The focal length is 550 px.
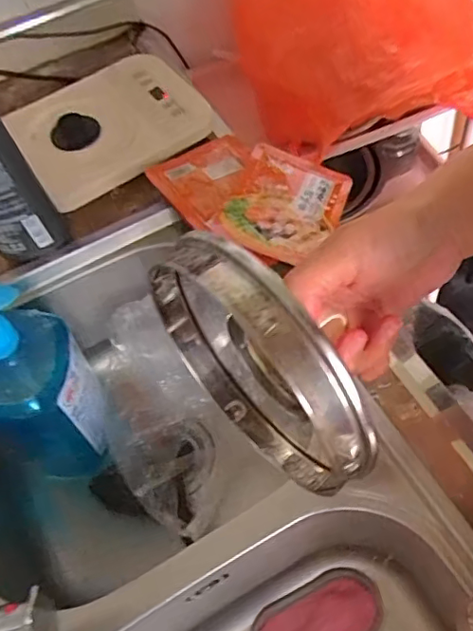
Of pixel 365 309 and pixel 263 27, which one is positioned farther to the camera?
pixel 263 27

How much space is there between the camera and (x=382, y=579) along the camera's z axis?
0.516m

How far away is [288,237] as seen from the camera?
590 millimetres

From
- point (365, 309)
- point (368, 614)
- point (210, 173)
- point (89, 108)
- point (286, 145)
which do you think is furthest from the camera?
point (286, 145)

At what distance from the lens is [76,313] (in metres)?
0.672

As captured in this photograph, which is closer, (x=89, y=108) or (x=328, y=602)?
(x=328, y=602)

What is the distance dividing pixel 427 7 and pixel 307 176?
14.77 inches

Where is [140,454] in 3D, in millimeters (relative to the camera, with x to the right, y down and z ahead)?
(-103, 163, 626)

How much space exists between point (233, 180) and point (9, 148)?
0.217 m

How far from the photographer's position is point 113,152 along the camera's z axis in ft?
2.278

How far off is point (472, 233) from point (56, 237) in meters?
0.456

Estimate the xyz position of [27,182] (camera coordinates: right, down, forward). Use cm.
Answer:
(-18.6, -11.5, 57.9)

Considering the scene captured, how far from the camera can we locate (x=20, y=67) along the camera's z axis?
827mm

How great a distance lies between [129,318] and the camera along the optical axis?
24.85 inches

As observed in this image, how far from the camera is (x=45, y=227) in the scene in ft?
2.023

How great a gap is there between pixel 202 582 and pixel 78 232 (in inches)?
15.33

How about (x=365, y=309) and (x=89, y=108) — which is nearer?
(x=365, y=309)

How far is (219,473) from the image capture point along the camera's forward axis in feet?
2.064

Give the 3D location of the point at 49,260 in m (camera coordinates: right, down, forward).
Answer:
(-0.188, -0.049, 0.633)

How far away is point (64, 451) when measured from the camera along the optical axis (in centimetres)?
63.4

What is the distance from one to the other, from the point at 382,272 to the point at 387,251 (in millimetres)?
11

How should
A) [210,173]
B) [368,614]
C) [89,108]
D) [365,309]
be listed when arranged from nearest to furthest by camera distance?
[365,309], [368,614], [210,173], [89,108]

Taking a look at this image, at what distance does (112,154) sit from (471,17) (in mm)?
553
